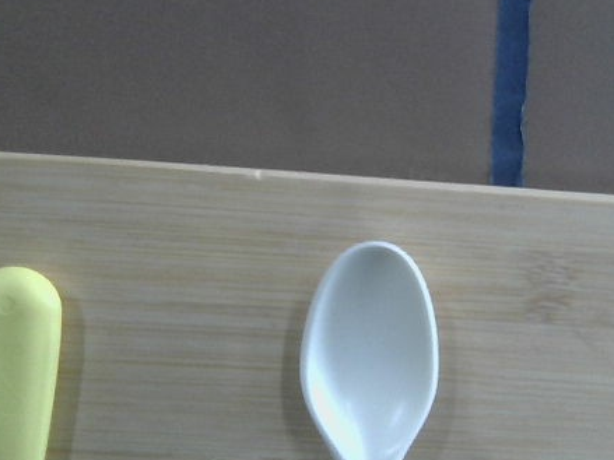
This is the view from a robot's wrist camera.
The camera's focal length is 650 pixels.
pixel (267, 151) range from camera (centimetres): 17.9
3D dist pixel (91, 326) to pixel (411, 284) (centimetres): 8.0
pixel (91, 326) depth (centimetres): 16.5
